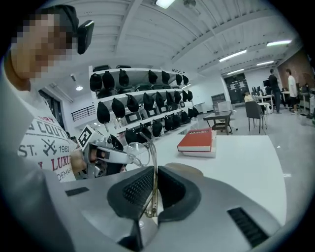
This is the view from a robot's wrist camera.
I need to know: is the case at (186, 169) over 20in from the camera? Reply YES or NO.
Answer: NO
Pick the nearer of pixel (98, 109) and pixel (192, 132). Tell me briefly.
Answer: Pixel (192, 132), by the look of it.
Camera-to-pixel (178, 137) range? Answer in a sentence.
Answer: That's 27.7in.
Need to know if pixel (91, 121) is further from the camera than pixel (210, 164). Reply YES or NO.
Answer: YES
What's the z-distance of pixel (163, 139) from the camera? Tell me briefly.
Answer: 47.3in or so.
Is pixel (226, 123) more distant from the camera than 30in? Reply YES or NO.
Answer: YES
